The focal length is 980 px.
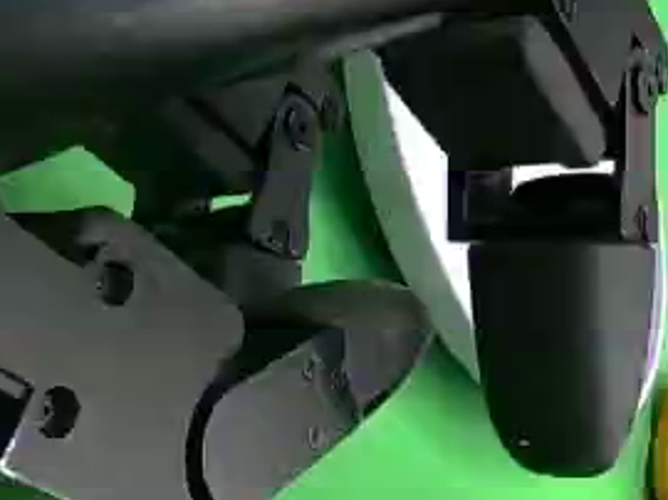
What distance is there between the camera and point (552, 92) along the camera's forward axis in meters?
0.126

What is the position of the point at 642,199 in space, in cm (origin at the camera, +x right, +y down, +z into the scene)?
(4.5, -0.8, 14.0)

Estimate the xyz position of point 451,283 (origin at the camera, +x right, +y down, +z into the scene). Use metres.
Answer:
(0.030, 0.009, 0.248)

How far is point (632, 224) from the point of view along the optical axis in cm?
13.8

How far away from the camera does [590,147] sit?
0.132 metres

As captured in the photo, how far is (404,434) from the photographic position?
10.10 inches

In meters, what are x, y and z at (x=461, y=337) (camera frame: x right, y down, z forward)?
(0.034, 0.023, 0.258)

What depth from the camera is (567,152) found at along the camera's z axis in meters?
0.133

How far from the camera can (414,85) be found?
0.433 feet

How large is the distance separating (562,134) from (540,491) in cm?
20.2

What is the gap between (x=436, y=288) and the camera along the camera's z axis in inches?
9.91

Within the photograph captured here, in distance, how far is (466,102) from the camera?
0.131m

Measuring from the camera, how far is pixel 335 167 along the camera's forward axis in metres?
0.261
